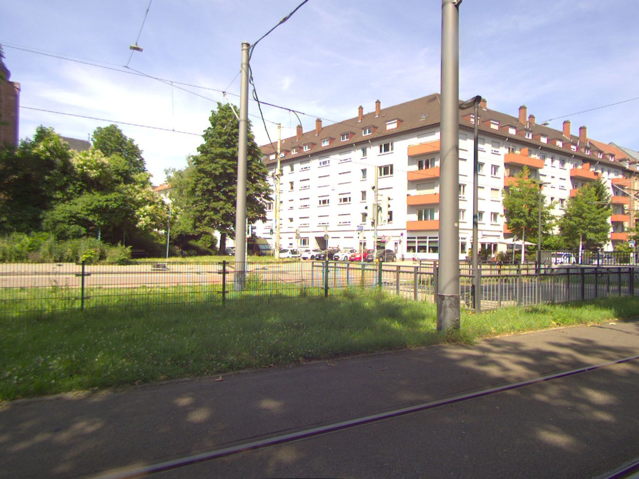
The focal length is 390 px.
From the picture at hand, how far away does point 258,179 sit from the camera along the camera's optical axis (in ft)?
136

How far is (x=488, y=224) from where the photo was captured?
49781 millimetres

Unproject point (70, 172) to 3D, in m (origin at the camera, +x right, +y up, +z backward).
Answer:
(-19.34, 4.99, -29.90)

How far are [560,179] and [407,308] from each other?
62.3m

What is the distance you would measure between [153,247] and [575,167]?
194 feet

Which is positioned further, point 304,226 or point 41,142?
point 304,226

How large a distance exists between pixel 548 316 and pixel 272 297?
5.87 m

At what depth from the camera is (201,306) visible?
8066 millimetres

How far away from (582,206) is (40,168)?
5084cm

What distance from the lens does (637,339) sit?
6651mm

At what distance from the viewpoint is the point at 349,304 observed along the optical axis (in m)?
8.50

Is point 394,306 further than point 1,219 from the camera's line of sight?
No

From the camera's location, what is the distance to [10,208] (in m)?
29.4

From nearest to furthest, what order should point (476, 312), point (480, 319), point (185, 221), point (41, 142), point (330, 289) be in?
point (480, 319), point (476, 312), point (330, 289), point (41, 142), point (185, 221)

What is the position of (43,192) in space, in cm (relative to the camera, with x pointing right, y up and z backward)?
(-2328, 376, -3228)

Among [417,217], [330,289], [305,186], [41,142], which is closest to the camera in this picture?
[330,289]

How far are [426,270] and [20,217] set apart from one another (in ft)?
107

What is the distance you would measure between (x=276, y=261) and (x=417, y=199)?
69.9 feet

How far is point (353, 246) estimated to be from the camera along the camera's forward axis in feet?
164

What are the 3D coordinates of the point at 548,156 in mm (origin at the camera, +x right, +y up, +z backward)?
(32739, 11427, -57802)

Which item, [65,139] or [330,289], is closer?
[330,289]

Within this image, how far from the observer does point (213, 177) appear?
3958 cm

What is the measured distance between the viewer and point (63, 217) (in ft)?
94.4
